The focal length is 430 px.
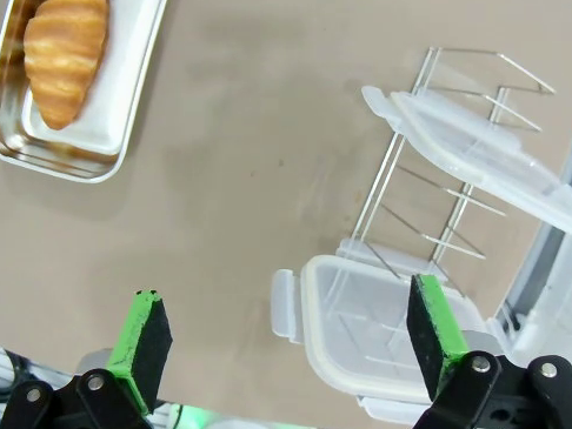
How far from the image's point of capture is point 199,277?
1.261 feet

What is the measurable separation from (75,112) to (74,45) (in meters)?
0.057

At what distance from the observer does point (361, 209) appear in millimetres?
389

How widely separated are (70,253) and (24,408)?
31.8 cm

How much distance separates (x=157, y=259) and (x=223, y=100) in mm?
153

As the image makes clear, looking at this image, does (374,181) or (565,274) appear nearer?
(374,181)

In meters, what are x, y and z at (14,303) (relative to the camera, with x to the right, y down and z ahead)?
(-0.278, 0.093, 0.371)

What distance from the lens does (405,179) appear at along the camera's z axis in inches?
15.25

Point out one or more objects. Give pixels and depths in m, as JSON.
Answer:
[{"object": "croissant", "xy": [68, 38], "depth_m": 0.267}, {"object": "tin", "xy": [134, 51], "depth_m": 0.324}, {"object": "lids", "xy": [351, 321], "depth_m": 0.325}]

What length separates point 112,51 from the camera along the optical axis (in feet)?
1.053

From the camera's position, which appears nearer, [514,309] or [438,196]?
[438,196]

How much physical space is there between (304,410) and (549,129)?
409 millimetres

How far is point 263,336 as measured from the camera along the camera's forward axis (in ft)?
1.342

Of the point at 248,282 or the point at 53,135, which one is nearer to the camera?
the point at 53,135

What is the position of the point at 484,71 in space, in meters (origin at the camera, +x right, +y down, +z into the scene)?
(0.193, -0.139, 0.369)

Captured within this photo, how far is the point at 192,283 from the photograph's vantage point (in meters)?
0.385

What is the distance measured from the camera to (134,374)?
9.7 cm

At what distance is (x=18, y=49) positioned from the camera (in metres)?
0.283
